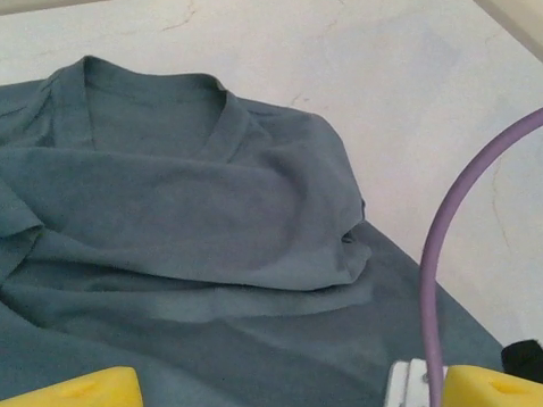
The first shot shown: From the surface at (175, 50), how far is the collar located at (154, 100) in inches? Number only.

3.3

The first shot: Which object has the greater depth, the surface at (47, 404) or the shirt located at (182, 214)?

shirt located at (182, 214)

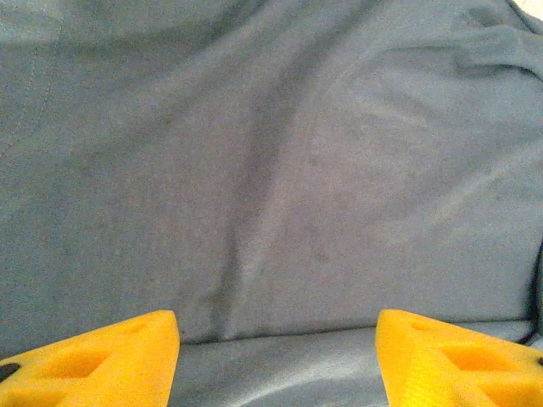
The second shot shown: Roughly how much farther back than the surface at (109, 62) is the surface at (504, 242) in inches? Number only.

5.1

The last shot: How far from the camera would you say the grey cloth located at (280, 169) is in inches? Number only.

7.3

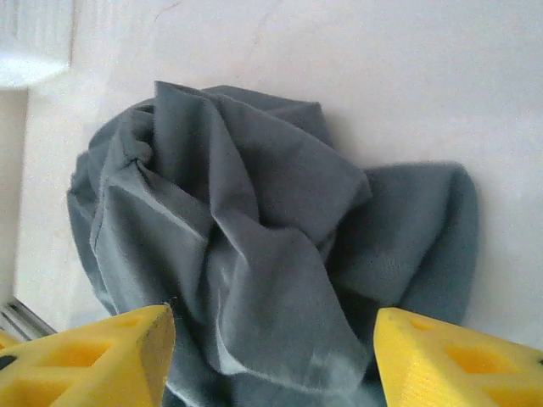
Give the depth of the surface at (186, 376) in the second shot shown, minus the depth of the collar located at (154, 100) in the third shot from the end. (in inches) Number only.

-11.7

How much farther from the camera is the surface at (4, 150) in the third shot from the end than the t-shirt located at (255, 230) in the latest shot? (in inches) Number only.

9.0

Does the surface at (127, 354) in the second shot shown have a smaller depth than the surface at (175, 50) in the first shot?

yes

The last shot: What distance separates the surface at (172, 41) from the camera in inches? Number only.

13.1

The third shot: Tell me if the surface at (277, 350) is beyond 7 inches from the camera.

no

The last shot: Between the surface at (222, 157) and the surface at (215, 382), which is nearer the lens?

surface at (222, 157)

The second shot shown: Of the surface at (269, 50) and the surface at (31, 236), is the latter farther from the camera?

no

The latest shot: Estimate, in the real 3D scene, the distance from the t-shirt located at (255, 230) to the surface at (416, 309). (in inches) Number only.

3.4

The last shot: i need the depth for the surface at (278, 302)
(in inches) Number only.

5.4

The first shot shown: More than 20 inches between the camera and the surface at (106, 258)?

no

